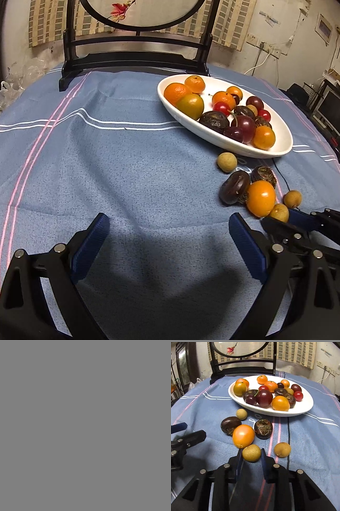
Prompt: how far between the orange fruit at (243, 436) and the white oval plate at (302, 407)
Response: I'd say 17.6 cm.

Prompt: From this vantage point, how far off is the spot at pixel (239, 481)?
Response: It's about 9.5 cm away.

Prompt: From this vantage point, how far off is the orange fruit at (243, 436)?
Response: About 11.5 cm from the camera.

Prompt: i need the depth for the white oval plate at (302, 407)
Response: Estimated at 18.8 cm.

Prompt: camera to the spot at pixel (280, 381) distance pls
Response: 25.3 cm from the camera.

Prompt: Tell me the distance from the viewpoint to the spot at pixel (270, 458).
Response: Approximately 9.5 cm.

